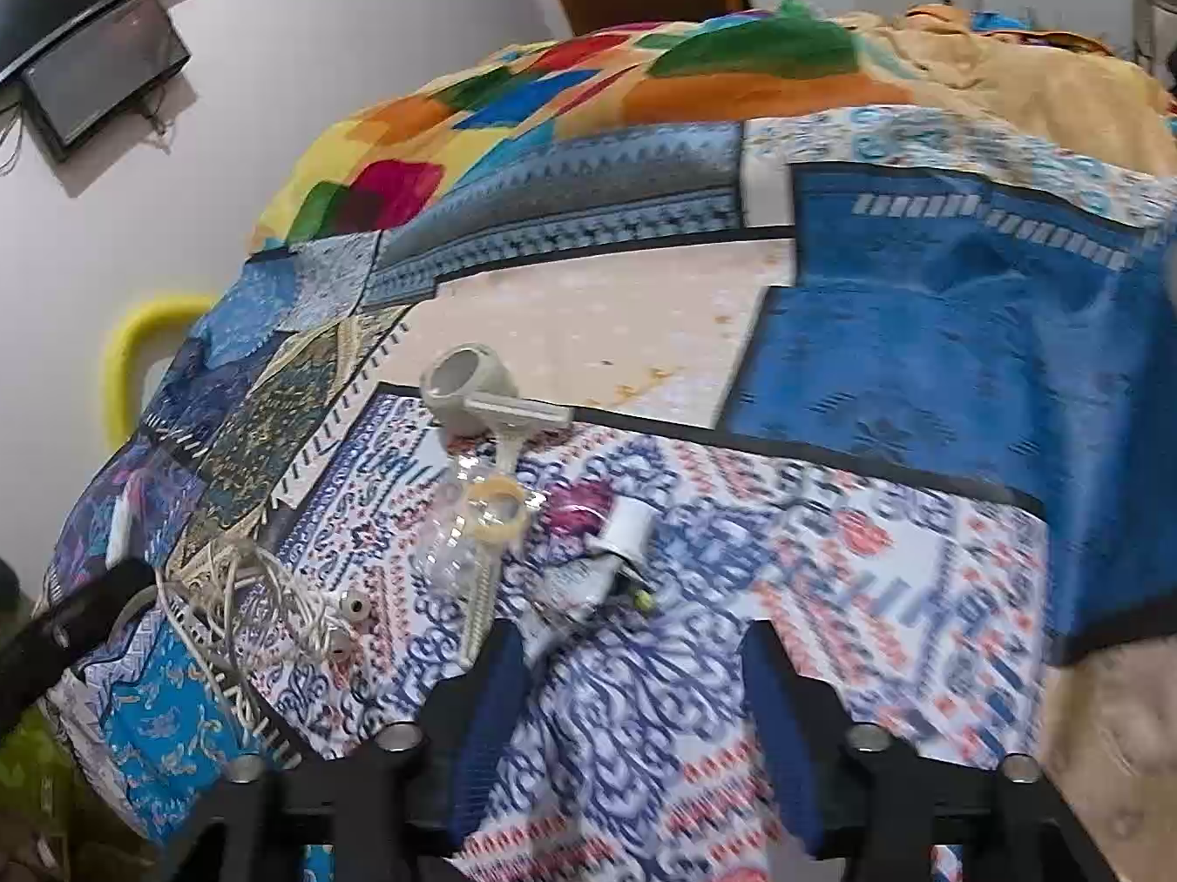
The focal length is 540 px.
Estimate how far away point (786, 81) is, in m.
0.25
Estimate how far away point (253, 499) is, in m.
0.27
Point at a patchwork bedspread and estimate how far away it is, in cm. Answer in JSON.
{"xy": [882, 352], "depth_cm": 18.4}
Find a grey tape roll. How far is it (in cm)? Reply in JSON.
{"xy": [465, 372], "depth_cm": 21.8}
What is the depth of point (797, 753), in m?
0.08
